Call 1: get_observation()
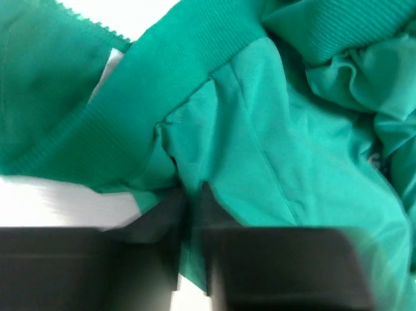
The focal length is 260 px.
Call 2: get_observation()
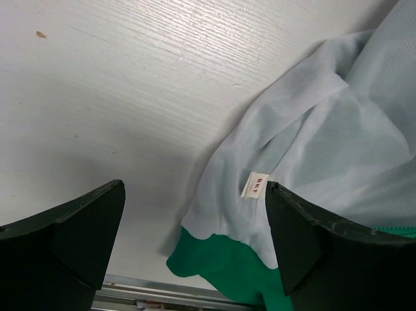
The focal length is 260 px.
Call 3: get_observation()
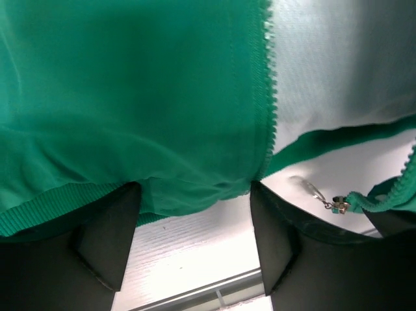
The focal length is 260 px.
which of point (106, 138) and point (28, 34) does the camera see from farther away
Ranking point (106, 138) and point (28, 34) by depth, the farther comes out as point (106, 138).
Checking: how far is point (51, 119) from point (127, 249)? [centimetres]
A straight line from point (51, 119) to point (127, 249) would be 6.9 centimeters long.
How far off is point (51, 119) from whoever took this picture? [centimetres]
From the lens, point (51, 119) is about 10.1 centimeters away.
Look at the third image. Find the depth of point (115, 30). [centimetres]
The photo places point (115, 30) at a depth of 8.7 centimeters.
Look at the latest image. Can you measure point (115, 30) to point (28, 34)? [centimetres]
Straight-line distance, point (115, 30) to point (28, 34): 2.9 centimeters.
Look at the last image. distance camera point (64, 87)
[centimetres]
The photo places point (64, 87) at a depth of 9.5 centimeters.
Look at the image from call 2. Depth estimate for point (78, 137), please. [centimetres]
Point (78, 137) appears at a camera distance of 21.5 centimeters.
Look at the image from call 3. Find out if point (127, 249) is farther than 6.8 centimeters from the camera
yes
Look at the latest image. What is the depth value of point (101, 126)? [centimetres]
Point (101, 126) sits 10.4 centimeters from the camera.
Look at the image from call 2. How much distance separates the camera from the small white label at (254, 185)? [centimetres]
The distance between the lens and the small white label at (254, 185) is 23.9 centimeters.
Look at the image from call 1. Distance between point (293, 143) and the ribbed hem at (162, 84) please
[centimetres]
The real-world distance between point (293, 143) and the ribbed hem at (162, 84) is approximately 7.5 centimeters.
